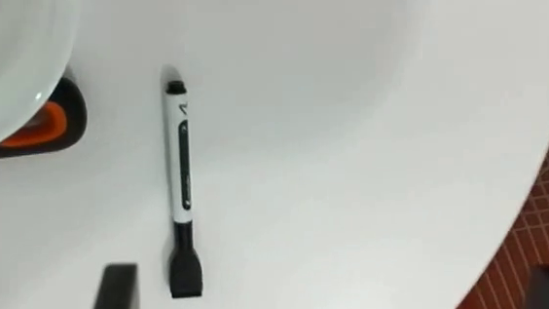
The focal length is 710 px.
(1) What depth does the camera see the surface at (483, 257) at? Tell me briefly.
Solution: Looks like 44.1cm.
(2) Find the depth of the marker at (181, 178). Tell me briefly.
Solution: Roughly 37.9cm.
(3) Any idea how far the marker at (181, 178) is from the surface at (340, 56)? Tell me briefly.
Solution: 10.4cm or so.
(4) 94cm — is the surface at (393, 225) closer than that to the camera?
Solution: yes
